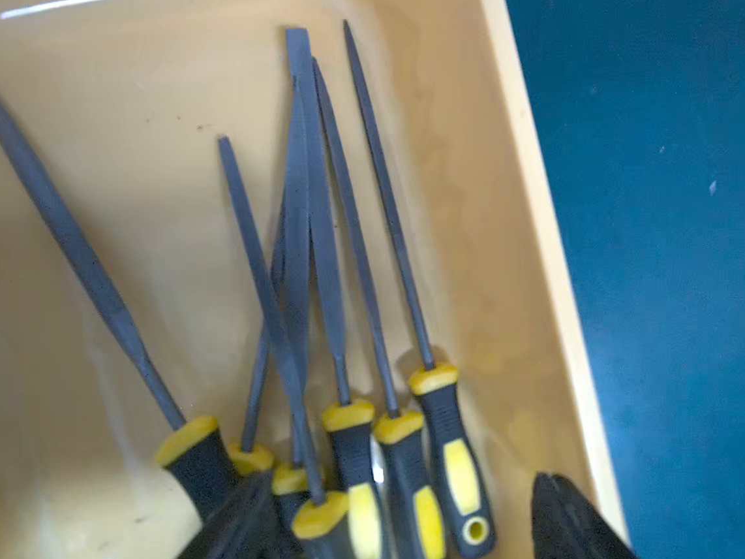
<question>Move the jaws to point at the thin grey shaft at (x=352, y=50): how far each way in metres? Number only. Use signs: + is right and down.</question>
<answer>(-0.020, -0.079)</answer>
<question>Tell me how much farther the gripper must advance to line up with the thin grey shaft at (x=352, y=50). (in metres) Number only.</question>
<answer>0.101</answer>
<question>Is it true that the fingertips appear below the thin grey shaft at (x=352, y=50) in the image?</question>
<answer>yes</answer>
